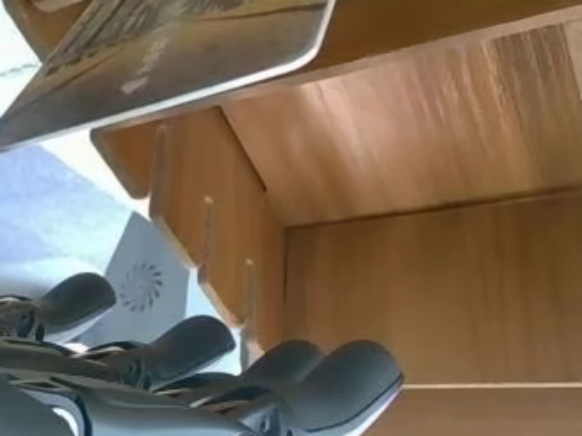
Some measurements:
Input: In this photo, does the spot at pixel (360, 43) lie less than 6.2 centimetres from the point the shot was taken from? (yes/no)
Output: No.
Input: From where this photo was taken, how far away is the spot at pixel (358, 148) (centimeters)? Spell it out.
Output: Twenty-two centimetres.
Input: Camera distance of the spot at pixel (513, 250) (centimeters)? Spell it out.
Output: Twenty-two centimetres.
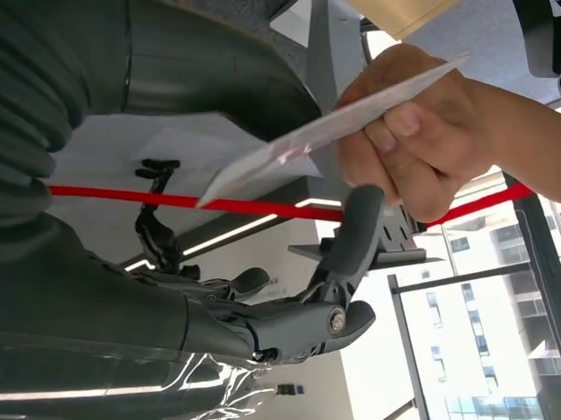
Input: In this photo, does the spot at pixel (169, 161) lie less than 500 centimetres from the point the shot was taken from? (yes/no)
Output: Yes.
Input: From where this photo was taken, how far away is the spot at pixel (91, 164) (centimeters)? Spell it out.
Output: Two hundred sixty-two centimetres.
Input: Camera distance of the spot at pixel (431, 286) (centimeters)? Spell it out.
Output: Three hundred sixty-six centimetres.
